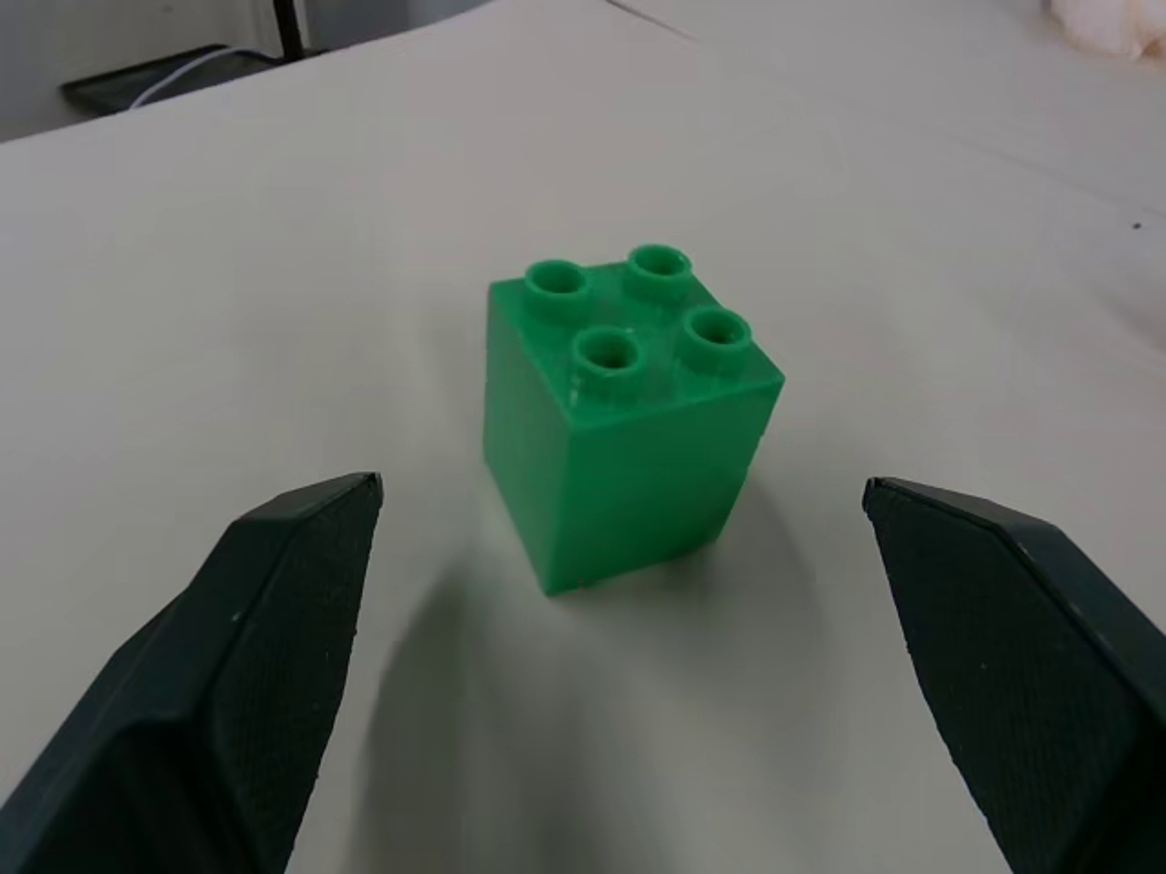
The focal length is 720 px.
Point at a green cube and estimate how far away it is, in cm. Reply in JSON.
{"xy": [627, 421], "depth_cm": 9.1}
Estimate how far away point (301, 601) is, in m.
0.071
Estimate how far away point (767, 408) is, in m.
0.101
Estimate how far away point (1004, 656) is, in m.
0.071
